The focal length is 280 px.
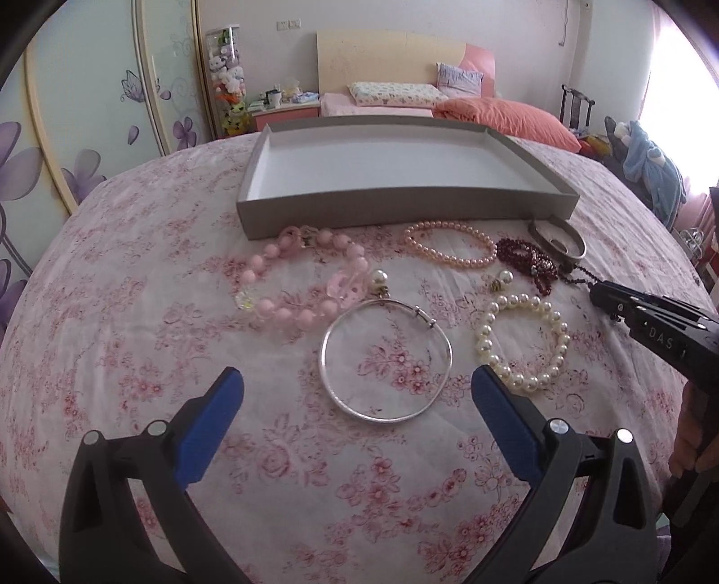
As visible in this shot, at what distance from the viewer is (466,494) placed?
0.10m

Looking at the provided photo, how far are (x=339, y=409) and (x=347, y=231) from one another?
13.1 centimetres

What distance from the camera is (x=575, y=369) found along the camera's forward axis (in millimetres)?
132

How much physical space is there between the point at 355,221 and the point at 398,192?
0.127ft

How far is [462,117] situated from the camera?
107.5cm

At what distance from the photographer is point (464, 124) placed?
0.34 meters

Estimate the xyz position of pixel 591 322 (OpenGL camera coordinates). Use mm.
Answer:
(177, -22, -154)

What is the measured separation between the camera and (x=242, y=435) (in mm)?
113

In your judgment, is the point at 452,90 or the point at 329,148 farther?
the point at 452,90

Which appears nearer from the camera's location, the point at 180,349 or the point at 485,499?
the point at 485,499

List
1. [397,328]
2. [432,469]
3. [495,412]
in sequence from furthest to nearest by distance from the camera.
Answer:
[397,328] → [432,469] → [495,412]

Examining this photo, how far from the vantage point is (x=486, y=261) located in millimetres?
185

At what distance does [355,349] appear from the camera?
0.477 feet

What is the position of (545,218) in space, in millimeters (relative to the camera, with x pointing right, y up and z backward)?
(192, 77, -228)

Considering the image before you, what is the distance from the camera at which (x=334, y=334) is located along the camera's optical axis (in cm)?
15.1

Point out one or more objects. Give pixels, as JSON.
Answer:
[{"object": "thin silver bangle", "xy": [387, 360]}]

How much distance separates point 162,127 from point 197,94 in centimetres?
67.5

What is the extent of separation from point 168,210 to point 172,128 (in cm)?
151.3
